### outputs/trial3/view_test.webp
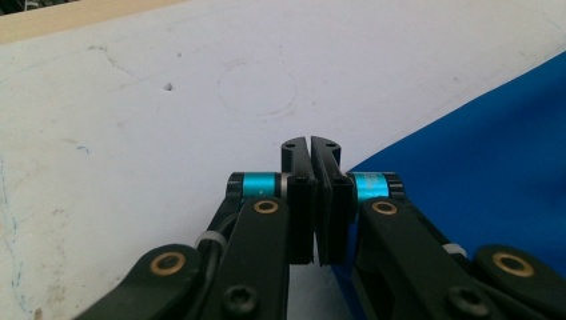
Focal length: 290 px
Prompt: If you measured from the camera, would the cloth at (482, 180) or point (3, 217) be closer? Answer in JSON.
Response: {"value": "point (3, 217)"}

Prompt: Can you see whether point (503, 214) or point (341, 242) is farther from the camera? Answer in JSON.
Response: {"value": "point (503, 214)"}

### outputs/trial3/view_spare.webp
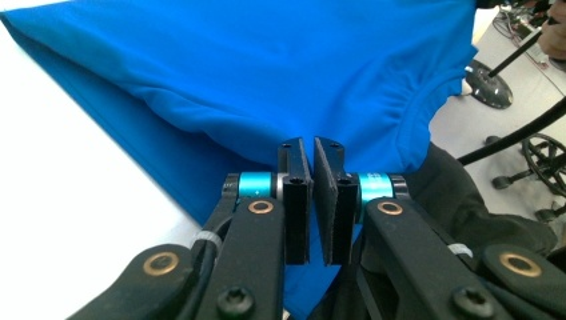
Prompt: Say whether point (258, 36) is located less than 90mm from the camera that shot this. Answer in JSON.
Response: {"value": false}

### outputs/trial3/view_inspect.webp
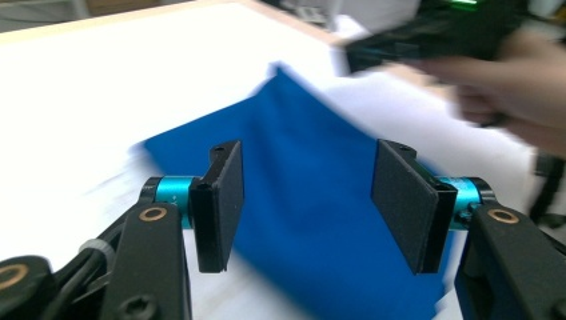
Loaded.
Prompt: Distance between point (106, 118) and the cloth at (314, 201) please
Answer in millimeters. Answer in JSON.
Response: {"value_mm": 196}

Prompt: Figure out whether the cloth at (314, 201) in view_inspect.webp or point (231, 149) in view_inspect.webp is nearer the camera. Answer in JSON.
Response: {"value": "point (231, 149) in view_inspect.webp"}

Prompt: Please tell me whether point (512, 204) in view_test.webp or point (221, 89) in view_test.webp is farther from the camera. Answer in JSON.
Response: {"value": "point (221, 89) in view_test.webp"}

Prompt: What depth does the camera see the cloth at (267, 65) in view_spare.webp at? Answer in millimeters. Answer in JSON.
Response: {"value_mm": 200}

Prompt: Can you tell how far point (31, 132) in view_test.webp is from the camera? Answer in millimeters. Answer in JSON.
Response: {"value_mm": 153}

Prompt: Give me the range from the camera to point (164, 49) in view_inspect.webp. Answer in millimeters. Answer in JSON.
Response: {"value_mm": 359}

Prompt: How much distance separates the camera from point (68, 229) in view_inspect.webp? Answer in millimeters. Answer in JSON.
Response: {"value_mm": 179}

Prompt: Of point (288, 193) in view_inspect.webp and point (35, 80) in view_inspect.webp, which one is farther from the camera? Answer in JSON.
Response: {"value": "point (35, 80) in view_inspect.webp"}

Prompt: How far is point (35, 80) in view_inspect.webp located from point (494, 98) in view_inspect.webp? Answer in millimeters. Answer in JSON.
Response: {"value_mm": 406}

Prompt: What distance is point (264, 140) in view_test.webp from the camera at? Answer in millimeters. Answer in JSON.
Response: {"value_mm": 160}

